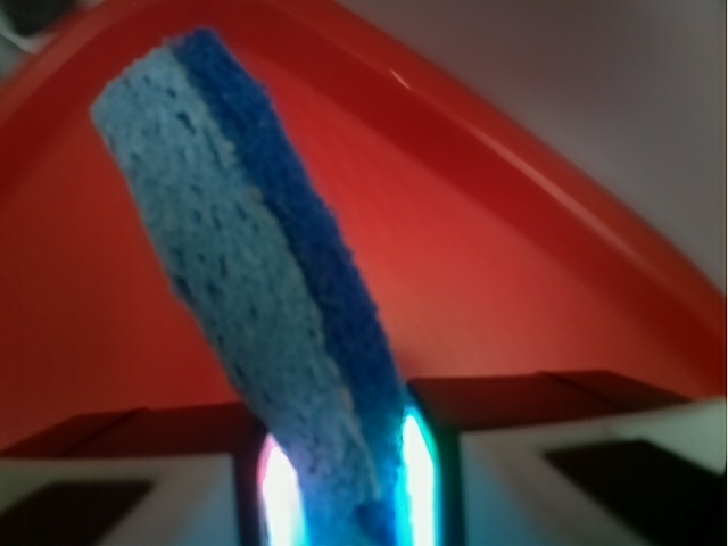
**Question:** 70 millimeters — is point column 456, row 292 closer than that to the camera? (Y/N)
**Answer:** N

